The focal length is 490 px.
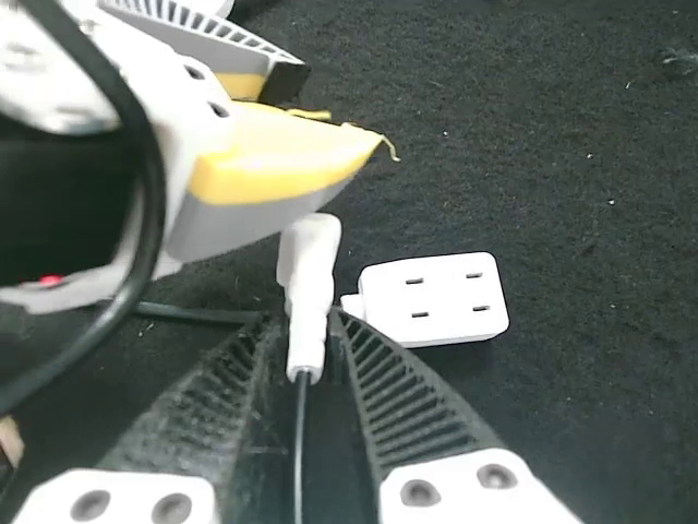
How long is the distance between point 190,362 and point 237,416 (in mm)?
98

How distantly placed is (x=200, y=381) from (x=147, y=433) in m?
0.015

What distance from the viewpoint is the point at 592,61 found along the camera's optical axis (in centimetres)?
23.2

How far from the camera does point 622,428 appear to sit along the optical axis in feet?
0.580

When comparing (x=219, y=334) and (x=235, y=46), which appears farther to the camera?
(x=219, y=334)

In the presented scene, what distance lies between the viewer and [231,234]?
3.76 inches

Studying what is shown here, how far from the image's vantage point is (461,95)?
0.222m

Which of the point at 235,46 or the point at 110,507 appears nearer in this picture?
the point at 110,507

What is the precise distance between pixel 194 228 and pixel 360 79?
0.156 m

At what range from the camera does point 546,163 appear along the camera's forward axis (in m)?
0.212

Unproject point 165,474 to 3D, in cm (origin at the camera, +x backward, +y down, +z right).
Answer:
(-7.6, 3.4, -2.7)

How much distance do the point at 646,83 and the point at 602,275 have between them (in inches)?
3.95

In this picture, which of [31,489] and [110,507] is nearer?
[110,507]

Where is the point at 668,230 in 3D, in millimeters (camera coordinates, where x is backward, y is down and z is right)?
(-204, -10, 133)

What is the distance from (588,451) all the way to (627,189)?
0.354 ft

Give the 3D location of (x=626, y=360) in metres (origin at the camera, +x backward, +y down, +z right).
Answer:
(-0.185, 0.039, 0.106)

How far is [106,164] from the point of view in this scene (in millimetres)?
76

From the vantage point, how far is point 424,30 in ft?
0.766

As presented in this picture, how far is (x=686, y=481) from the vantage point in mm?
171

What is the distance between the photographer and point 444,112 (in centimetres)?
21.9

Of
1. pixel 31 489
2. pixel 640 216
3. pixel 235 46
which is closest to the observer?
pixel 235 46

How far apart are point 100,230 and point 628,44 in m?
0.253

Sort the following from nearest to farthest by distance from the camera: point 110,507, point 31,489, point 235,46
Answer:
point 110,507, point 235,46, point 31,489
